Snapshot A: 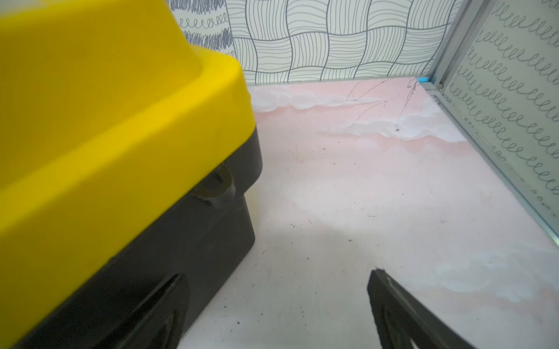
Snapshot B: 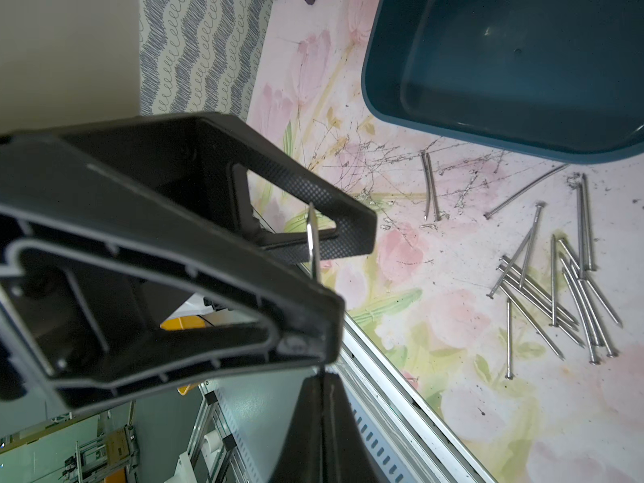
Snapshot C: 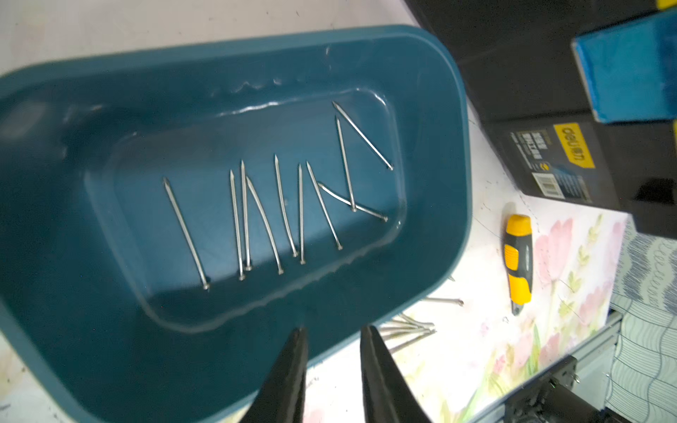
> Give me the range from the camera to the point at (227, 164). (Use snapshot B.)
about 0.110 metres
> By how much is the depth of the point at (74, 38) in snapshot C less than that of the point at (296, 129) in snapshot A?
0.167 metres
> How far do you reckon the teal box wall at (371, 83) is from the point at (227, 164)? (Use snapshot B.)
about 0.241 metres
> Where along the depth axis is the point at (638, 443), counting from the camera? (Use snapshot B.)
about 0.216 metres
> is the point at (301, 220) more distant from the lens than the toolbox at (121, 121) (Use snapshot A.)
yes
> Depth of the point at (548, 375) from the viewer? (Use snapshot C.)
about 0.419 metres
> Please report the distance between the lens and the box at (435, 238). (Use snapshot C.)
about 0.197 metres
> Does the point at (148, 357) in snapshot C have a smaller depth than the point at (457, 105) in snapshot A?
yes
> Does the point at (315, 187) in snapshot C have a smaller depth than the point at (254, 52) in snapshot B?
yes
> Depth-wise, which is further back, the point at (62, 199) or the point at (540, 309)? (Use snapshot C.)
the point at (540, 309)
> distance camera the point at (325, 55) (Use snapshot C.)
about 0.126 metres
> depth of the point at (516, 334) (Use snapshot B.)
about 0.266 metres
